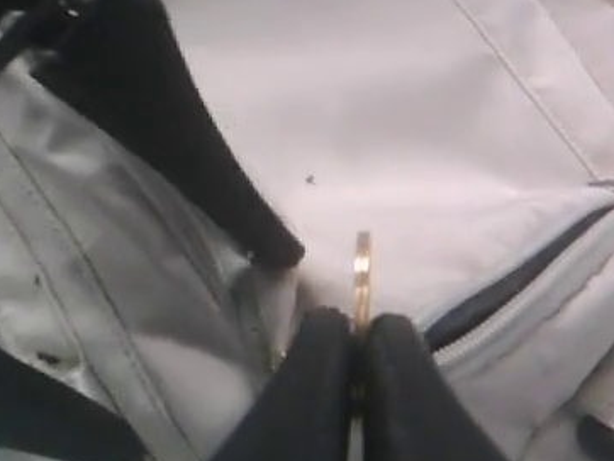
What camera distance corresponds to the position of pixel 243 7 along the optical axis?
346mm

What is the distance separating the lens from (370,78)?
0.337 m

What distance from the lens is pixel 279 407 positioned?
0.091m

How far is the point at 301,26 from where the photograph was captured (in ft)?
1.139

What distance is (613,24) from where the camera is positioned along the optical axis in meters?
0.438

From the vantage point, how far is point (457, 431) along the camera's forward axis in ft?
0.281
